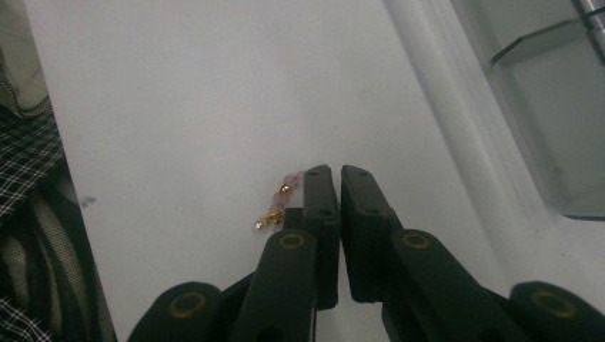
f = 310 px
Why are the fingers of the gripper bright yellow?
The fingers of the gripper are black, not bright yellow.
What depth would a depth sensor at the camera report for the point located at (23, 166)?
About 15.0 cm
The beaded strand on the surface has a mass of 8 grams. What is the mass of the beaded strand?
The beaded strand has a mass of 8 grams.
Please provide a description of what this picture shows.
A black two-fingered gripper is positioned over a small strand of pink and gold beads on a white surface, with a clear container at the upper right and dark and plaid fabric at the left edge.
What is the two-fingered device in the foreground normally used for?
It is normally used for grasping and holding objects.
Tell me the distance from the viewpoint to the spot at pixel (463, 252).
About 11.5 cm
